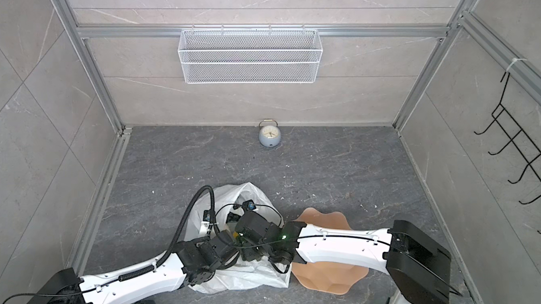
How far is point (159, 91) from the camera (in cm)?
113.5
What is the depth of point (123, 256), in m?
0.89
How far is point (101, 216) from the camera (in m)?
0.98
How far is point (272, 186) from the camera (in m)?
1.04
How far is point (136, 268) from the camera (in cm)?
51.4
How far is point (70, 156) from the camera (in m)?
0.94
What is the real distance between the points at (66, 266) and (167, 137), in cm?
55.8
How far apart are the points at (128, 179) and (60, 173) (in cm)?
23.0
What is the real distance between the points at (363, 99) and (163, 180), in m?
0.83
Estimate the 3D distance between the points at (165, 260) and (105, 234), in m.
0.48
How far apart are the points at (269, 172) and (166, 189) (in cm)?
37.7
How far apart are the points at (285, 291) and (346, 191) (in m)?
0.41
